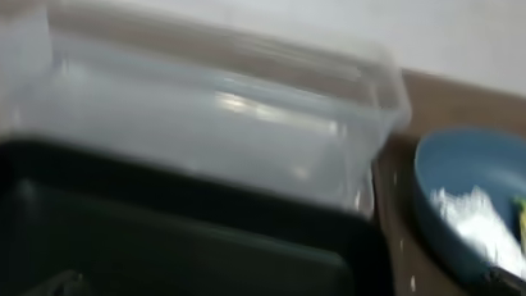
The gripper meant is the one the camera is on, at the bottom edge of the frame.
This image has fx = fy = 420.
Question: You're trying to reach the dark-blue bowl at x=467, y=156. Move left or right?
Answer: right

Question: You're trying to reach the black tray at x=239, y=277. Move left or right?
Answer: left

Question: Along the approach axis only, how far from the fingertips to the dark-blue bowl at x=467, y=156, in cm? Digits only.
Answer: 29.5

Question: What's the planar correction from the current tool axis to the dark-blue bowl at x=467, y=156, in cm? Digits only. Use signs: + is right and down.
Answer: [18.8, 12.1]

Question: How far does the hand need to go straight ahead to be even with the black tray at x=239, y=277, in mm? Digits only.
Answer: 135

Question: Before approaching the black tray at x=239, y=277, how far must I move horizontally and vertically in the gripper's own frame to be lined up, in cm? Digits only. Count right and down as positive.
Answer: [-2.5, 12.6]

